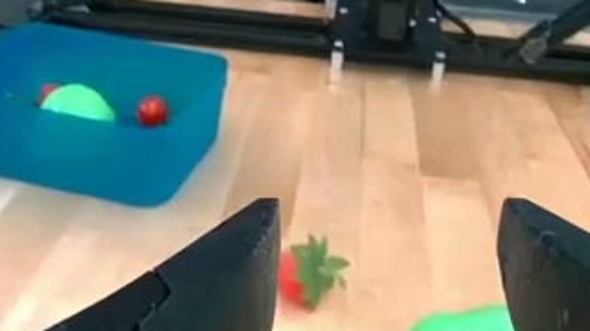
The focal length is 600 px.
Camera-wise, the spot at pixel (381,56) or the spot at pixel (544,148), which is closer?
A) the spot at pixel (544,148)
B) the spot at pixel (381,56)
A
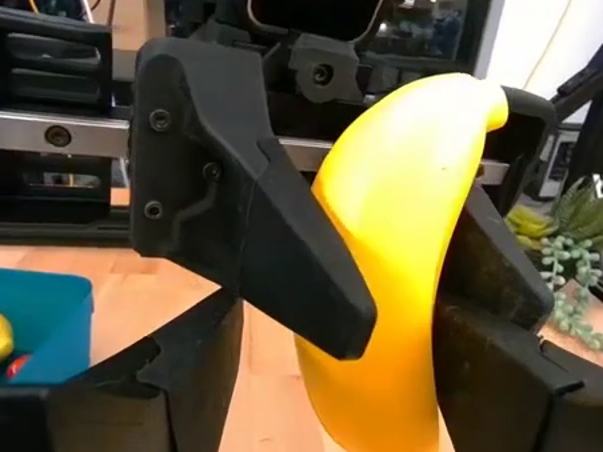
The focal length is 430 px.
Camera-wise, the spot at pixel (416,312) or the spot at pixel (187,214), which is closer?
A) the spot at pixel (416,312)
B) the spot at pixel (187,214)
A
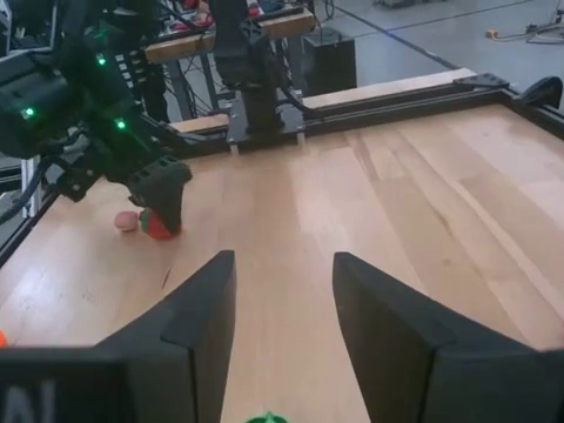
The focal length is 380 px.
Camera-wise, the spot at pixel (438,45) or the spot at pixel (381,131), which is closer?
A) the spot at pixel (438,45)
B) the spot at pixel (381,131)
B
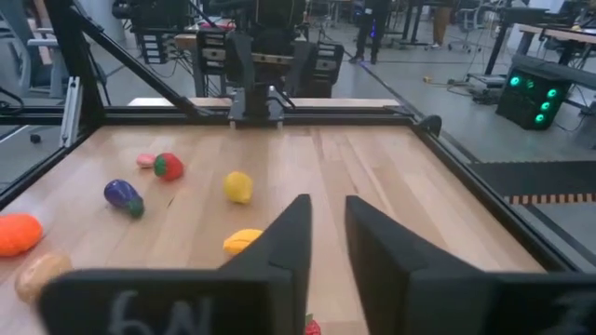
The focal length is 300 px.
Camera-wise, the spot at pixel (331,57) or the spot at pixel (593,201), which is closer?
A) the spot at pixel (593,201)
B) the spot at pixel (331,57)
B
